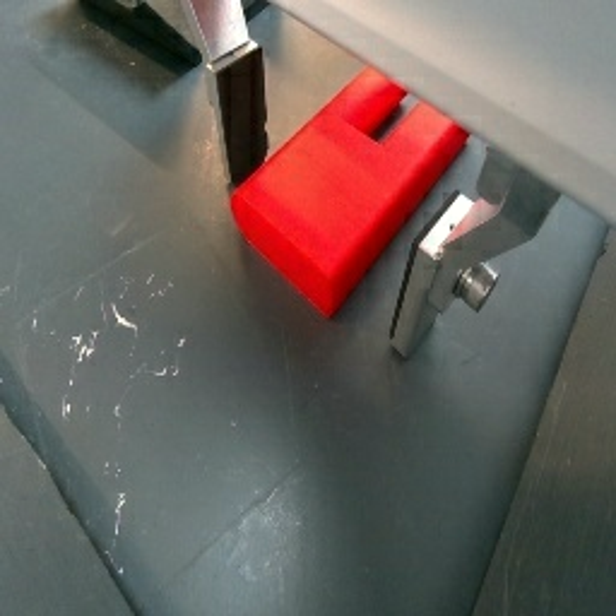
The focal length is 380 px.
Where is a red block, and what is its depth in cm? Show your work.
Location: (321, 210)
Edge pixels: (289, 139), (398, 226)
Size in pixels = sqrt((398 - 289)**2 + (226 - 139)**2) = 139 px
Real size ~ 5.0 cm
Depth = focal length * real size / size in pixels = 380 * 5.0 / 139 = 13.7 cm
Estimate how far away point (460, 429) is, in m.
0.12
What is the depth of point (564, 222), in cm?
15.1
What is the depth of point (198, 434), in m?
0.12
